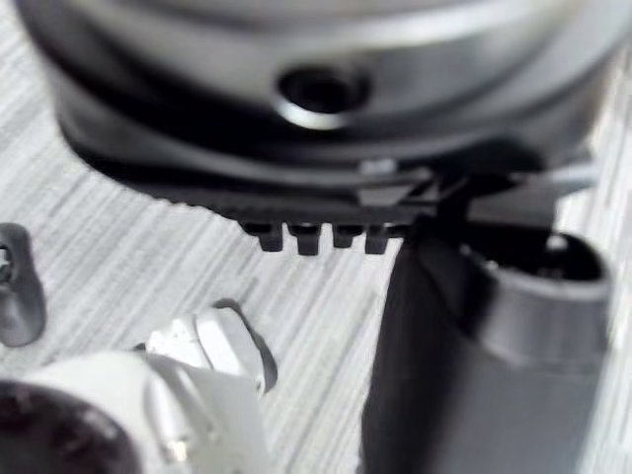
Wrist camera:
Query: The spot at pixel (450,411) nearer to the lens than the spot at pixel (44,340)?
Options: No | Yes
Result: Yes
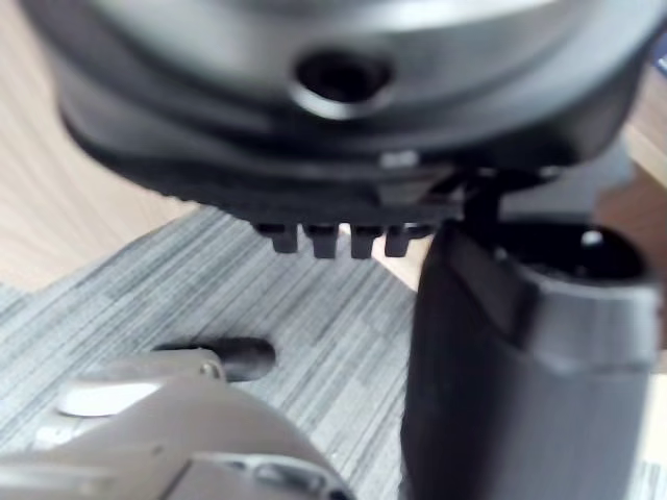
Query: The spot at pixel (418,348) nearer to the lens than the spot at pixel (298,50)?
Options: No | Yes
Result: No
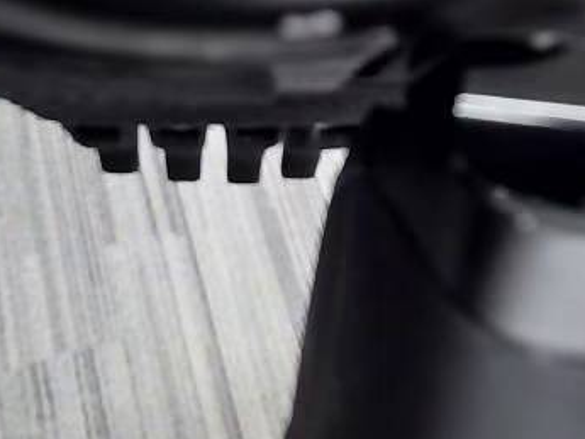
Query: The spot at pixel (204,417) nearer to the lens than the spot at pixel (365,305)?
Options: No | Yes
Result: No
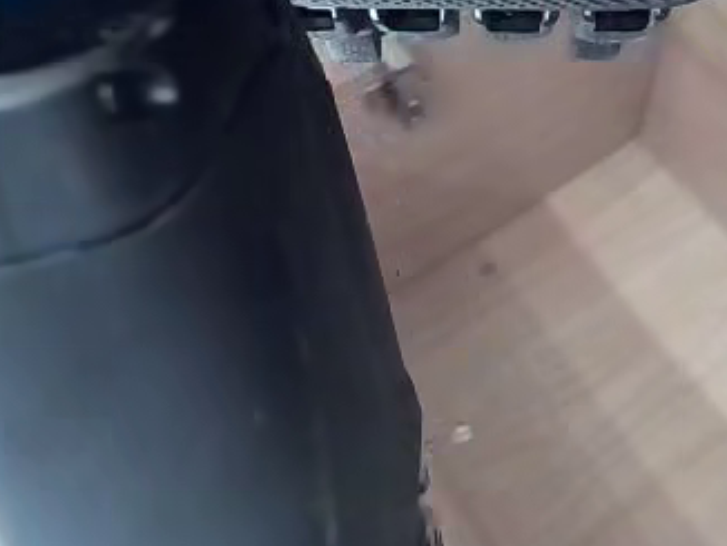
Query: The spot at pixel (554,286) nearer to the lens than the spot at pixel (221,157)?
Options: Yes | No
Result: No
